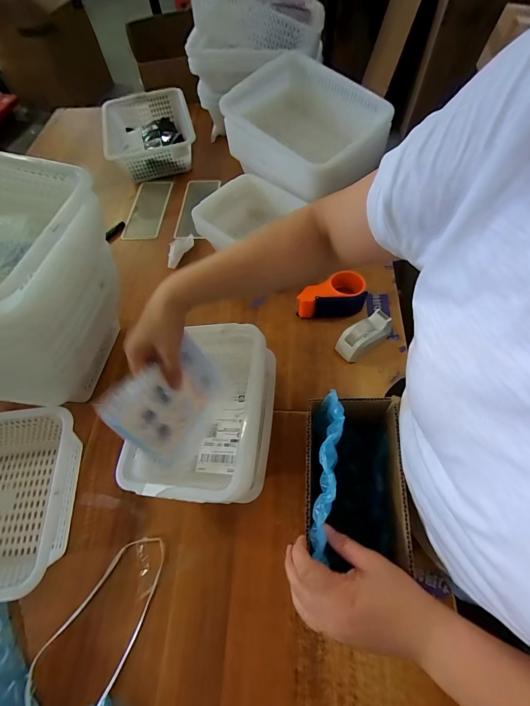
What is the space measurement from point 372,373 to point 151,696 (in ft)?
1.96

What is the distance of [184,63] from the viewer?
1.02 m

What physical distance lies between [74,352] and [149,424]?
0.656 feet

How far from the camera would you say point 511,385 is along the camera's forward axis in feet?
0.56

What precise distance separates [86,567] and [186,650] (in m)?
0.20

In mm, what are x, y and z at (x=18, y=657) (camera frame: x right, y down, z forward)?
(-362, 448, 451)

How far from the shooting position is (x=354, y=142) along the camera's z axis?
68.8 centimetres

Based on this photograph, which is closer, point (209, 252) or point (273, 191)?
point (273, 191)

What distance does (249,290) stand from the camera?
0.39m

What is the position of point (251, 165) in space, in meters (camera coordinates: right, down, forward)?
(-0.033, -0.477, 0.781)

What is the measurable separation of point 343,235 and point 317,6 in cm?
92.6

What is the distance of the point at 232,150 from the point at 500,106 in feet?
2.35

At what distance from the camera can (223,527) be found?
50.7 cm

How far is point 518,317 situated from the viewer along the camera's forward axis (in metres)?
0.17

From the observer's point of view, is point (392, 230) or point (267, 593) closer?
point (392, 230)

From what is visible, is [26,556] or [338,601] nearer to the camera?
[338,601]

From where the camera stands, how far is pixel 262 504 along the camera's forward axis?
1.716 ft

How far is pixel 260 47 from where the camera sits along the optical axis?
0.78 metres

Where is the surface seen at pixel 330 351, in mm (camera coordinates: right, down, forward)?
(139, -3, 654)

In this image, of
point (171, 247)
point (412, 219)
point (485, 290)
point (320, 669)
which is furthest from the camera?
point (171, 247)

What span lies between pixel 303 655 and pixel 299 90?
3.746 feet

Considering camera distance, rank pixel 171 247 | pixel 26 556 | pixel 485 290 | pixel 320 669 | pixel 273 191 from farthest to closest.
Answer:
pixel 171 247 → pixel 273 191 → pixel 26 556 → pixel 320 669 → pixel 485 290

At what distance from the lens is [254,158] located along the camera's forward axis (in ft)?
2.49
